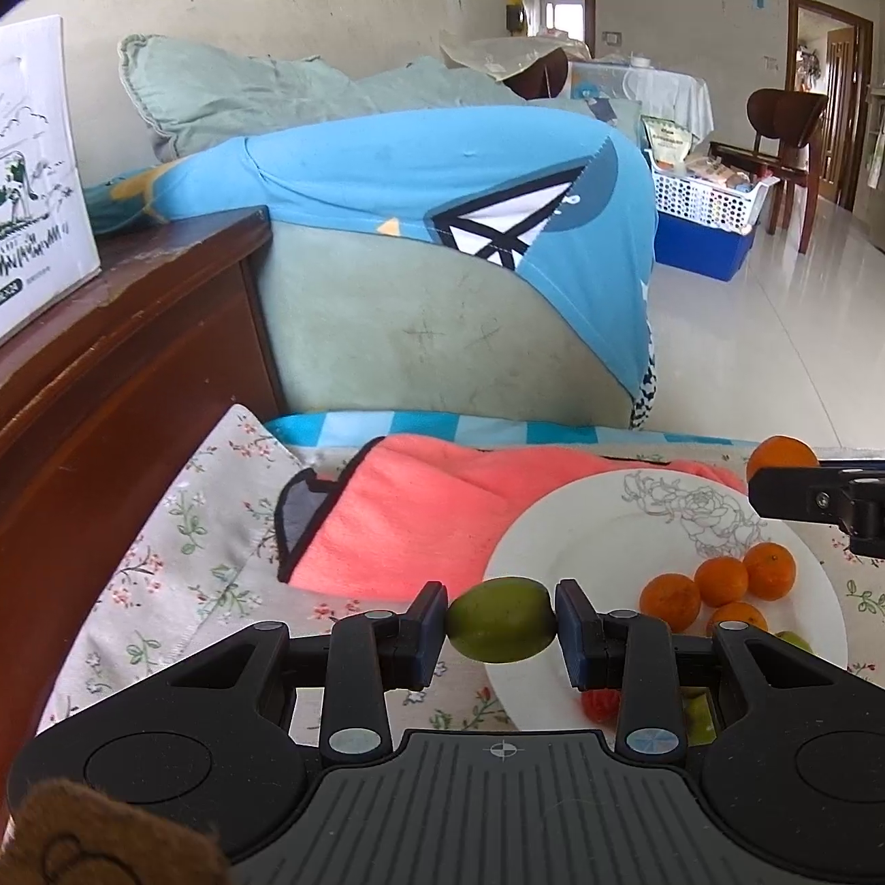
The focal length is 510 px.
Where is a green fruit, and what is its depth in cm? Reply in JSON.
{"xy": [502, 622], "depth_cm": 13.5}
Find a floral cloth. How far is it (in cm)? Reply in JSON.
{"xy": [196, 578], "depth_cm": 26.6}
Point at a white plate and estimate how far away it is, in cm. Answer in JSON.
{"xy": [619, 529], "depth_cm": 29.6}
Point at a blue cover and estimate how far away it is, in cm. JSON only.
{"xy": [547, 195], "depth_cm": 29.9}
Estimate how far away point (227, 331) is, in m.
0.34
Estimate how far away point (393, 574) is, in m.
0.27
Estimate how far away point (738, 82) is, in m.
3.01
